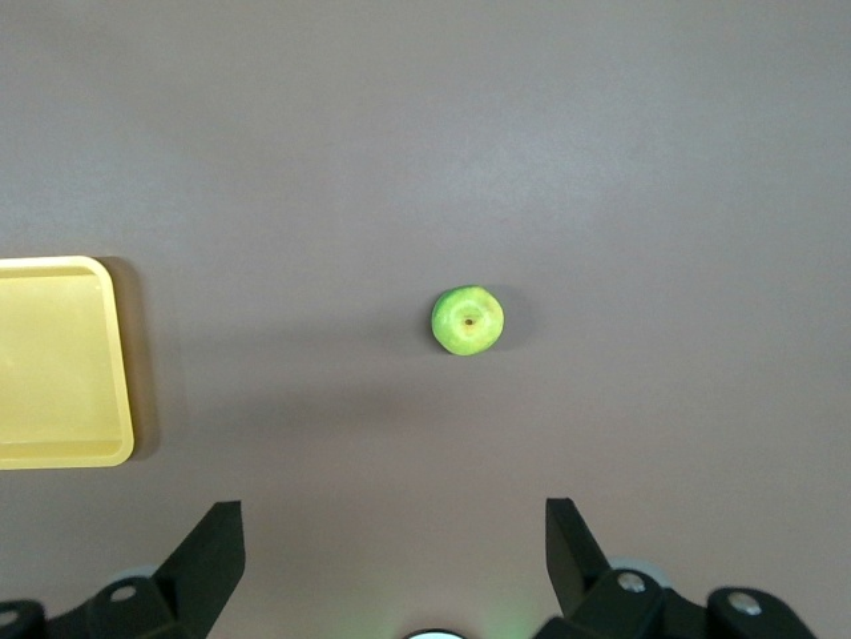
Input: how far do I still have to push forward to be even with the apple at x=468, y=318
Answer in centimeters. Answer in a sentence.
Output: Ignoring sideways offset, the apple at x=468, y=318 is ahead of the fingertips along the tool axis by 40.2 centimeters.
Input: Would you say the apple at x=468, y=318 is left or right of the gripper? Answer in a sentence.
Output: Horizontally, the apple at x=468, y=318 is offset from the gripper to the right.
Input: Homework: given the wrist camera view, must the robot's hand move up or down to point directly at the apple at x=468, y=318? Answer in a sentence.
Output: To be aimed dead at the apple at x=468, y=318, I should move in my camera view up.
